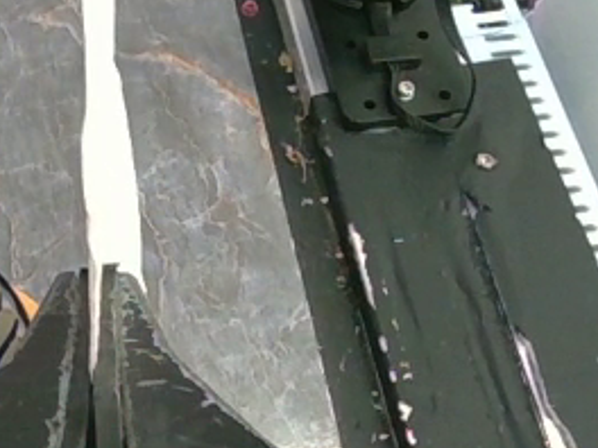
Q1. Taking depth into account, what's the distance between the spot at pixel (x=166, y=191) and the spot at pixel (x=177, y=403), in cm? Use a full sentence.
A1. Taking depth into account, the spot at pixel (x=166, y=191) and the spot at pixel (x=177, y=403) are 41.0 cm apart.

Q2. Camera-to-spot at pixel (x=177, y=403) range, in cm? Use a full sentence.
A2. Measured from the camera, the spot at pixel (x=177, y=403) is 9.2 cm away.

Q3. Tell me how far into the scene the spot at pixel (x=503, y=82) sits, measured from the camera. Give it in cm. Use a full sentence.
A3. The spot at pixel (x=503, y=82) is at a depth of 54.8 cm.

